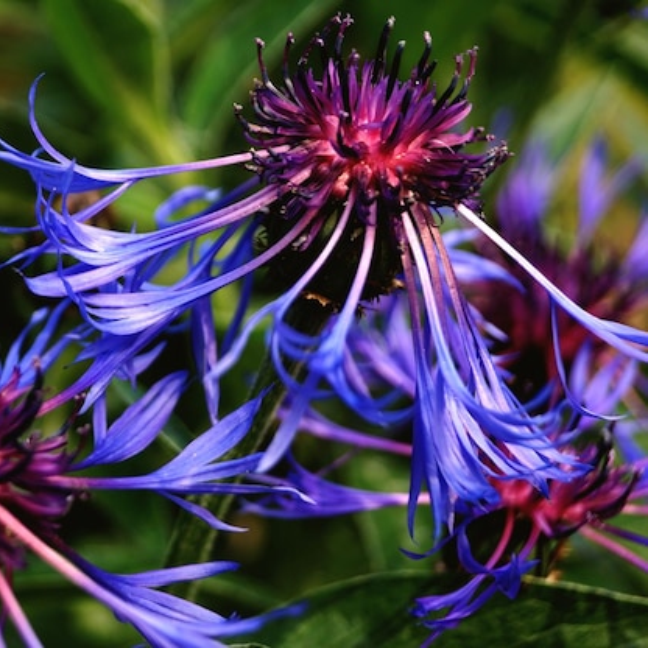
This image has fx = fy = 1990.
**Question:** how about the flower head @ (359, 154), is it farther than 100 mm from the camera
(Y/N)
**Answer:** Y

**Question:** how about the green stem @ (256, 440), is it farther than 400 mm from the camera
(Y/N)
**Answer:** N

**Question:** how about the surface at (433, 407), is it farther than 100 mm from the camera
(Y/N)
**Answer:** Y

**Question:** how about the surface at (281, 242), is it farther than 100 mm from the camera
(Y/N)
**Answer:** Y

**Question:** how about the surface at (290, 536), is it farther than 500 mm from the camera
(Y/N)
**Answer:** N

